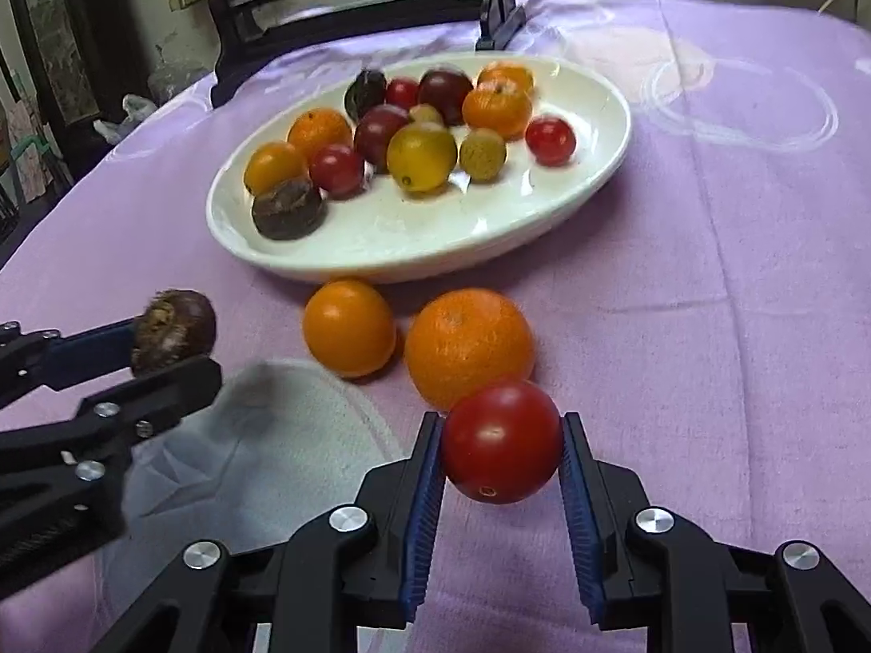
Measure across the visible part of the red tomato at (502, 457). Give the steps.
True span ≈ 2.9 cm
Endpoints: (498, 383), (506, 504)
Span in the image = sqrt((506 - 498)^2 + (504 - 383)^2) = 121 px
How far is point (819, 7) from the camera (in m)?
0.767
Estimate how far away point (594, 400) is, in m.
0.177
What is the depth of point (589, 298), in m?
0.211
